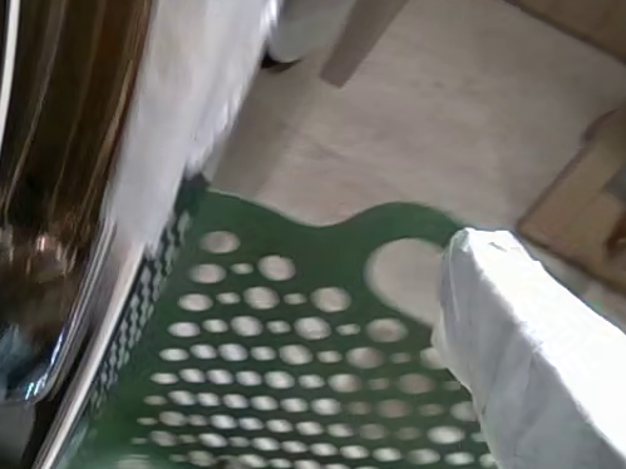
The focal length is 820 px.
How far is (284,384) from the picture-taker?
0.565m

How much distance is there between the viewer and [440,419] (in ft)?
1.811

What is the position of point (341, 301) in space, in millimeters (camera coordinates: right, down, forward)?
(15, 42, 520)

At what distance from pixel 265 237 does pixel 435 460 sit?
0.652 ft

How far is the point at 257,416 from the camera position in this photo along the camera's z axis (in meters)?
0.585

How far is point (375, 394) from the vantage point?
55.4cm

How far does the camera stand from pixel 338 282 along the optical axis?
51.3 centimetres

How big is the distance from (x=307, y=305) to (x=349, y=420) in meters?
0.097

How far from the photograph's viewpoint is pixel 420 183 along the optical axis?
119.9 cm

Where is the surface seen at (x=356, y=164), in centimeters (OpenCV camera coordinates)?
(5.3, -9.7, 119.2)

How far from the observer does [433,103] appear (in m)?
1.353

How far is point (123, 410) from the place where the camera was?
61.0 cm

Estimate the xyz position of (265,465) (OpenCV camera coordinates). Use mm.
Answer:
(-37, 173, 610)

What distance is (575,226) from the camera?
1081 millimetres
